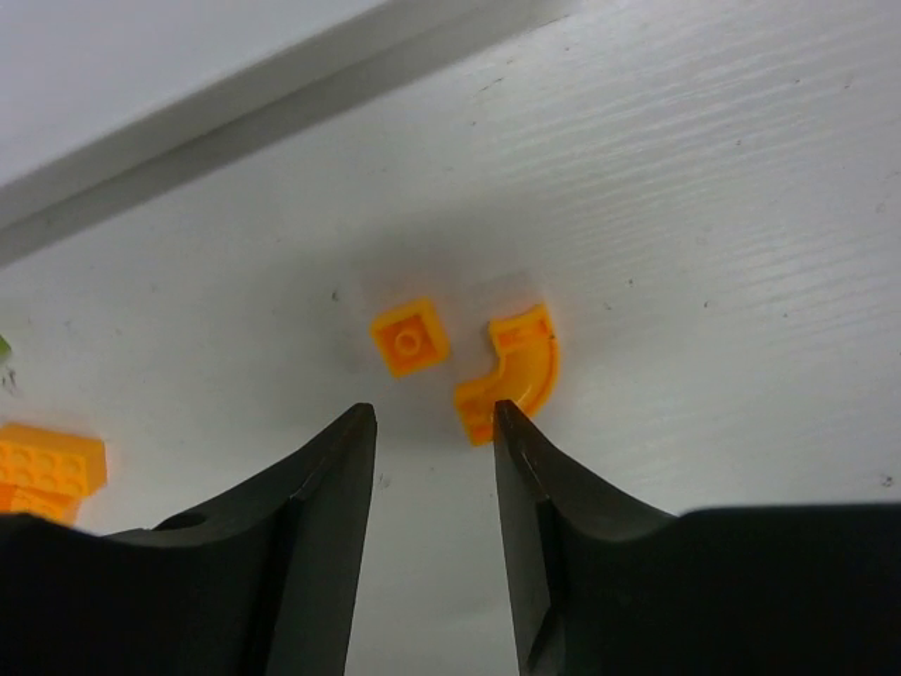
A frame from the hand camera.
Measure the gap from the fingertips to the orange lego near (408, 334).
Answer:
approx. 0.9 inches
